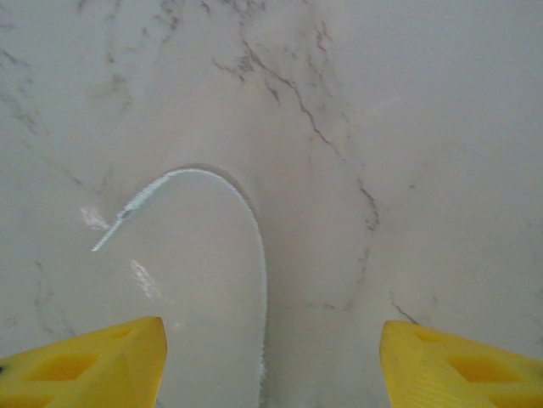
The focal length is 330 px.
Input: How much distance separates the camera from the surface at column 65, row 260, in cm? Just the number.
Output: 13.1
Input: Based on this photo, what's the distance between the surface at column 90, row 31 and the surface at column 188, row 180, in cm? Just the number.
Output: 6.5
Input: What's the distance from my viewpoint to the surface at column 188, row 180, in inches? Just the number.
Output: 4.8
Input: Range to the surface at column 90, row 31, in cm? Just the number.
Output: 12.0
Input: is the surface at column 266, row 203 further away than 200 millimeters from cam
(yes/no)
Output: No.
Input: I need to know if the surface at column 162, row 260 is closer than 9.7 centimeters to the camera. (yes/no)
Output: No.
